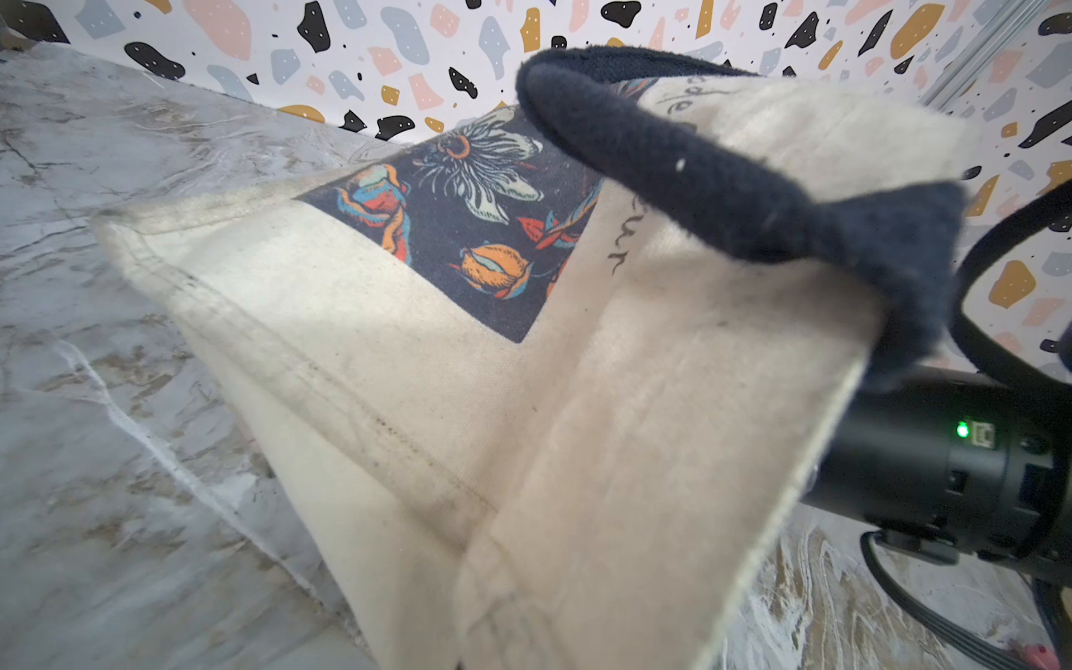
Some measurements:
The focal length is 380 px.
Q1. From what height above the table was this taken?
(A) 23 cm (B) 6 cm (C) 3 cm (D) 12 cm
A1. (A) 23 cm

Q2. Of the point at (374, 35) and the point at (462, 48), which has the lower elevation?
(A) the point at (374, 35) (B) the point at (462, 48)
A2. (A) the point at (374, 35)

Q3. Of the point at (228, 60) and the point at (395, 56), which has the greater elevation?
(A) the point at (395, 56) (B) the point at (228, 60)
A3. (A) the point at (395, 56)

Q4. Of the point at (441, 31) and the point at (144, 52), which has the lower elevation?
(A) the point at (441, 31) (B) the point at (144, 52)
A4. (B) the point at (144, 52)

